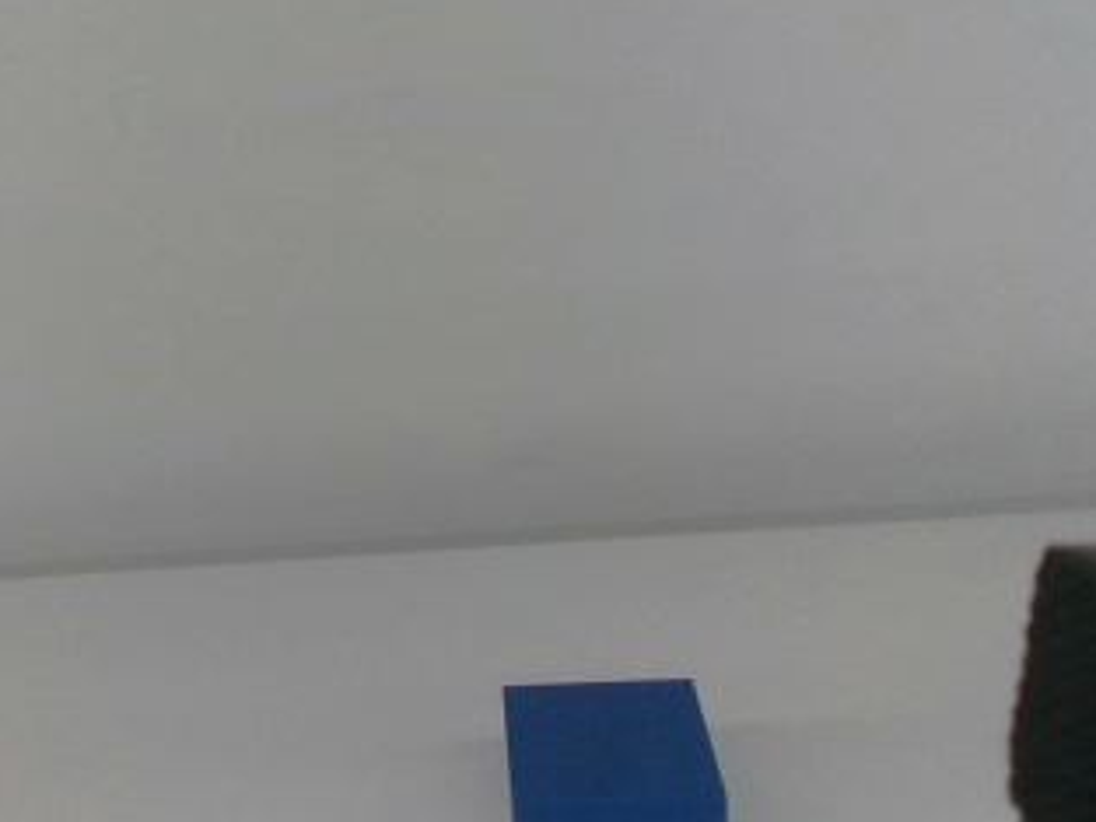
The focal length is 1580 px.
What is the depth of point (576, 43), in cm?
57.0
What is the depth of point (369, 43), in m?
0.571
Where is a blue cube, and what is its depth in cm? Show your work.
Position in the image: (618, 778)
Edges: (516, 814), (722, 807)
Size in pixels = sqrt((722 - 516)^2 + (814 - 807)^2) = 206 px
Real size: about 4.6 cm
Distance from the camera = focal length * real size / size in pixels = 1580 * 4.6 / 206 = 35.3 cm
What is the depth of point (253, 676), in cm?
51.6
